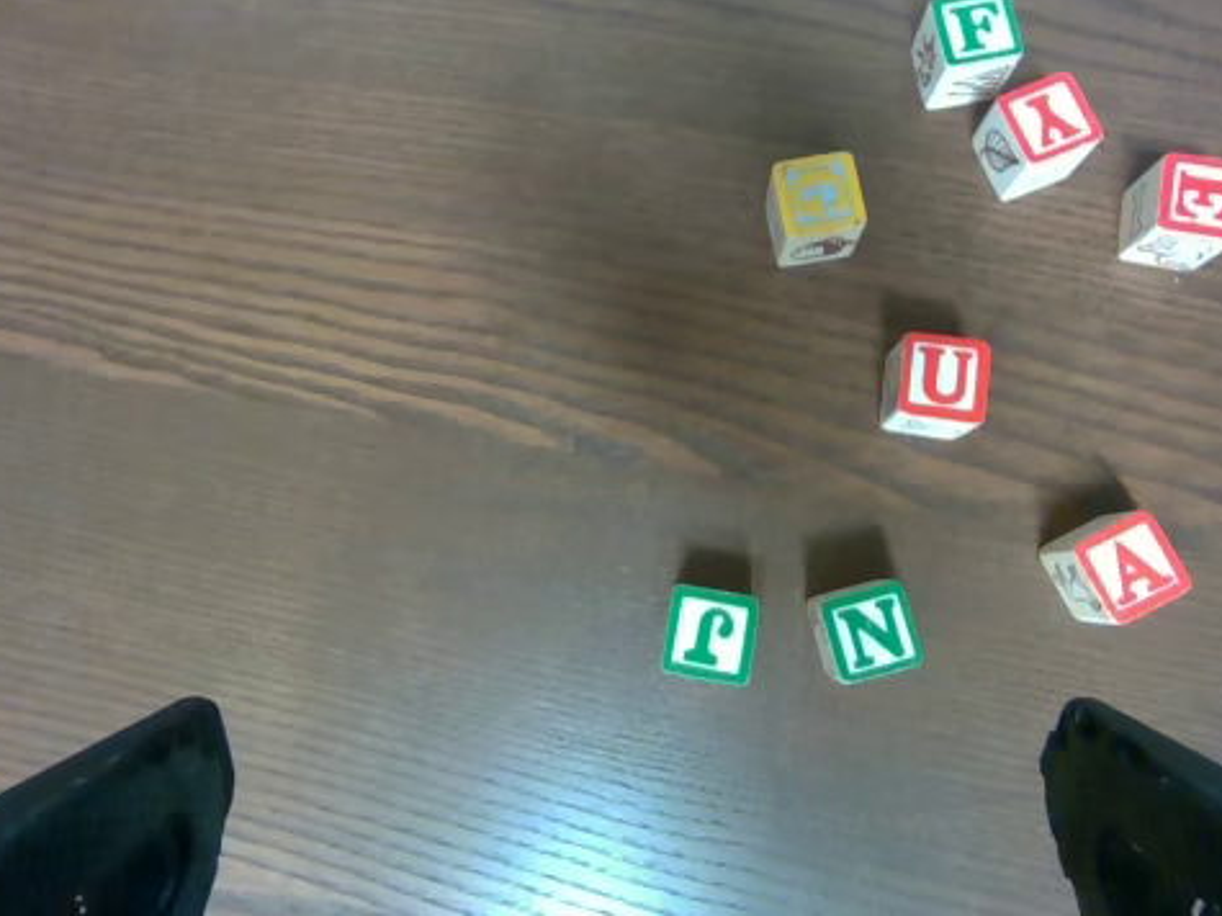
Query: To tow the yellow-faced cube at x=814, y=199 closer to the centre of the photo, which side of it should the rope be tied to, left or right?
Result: Left.
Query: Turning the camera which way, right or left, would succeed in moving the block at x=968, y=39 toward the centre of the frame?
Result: Right.
